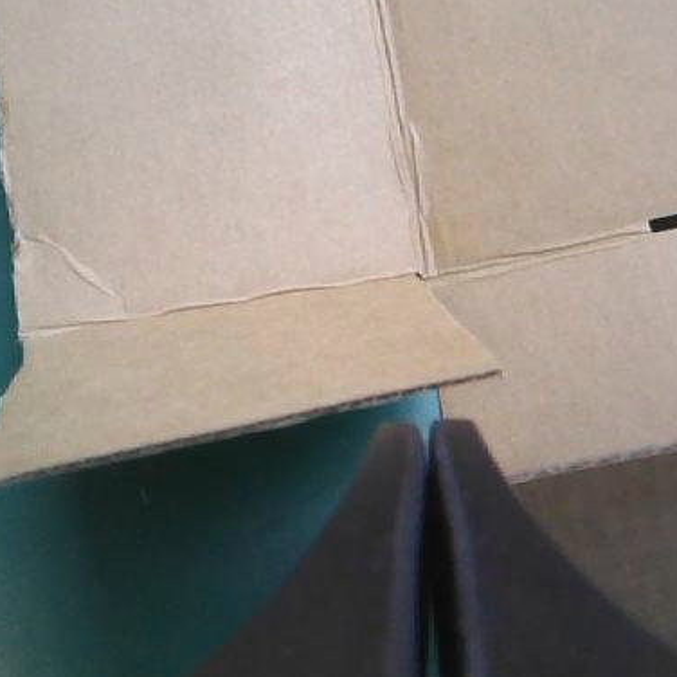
How far should the end effector advance along its axis to be level with the box at pixel (631,137) in centimeters?
14.9
Tell me the sideways distance I'd have to cover to line up with the box at pixel (631,137). Give it in centimeters. Count right as positive.
6.1
how far up or down should you move the gripper, in its own frame, to line up on the box at pixel (631,137) in centimeters? Count down as positive.
-1.3
